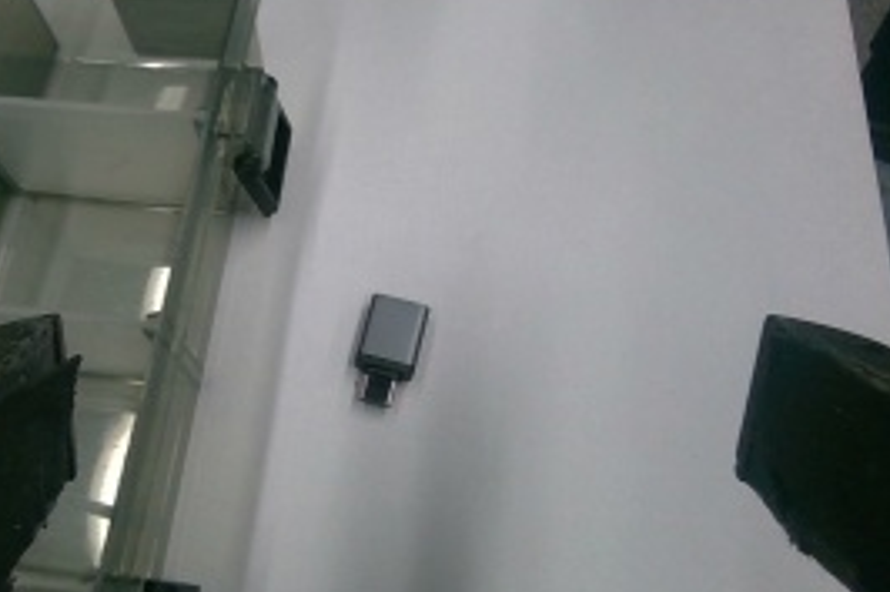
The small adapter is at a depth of 7 inches.
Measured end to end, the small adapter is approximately 1 inch.
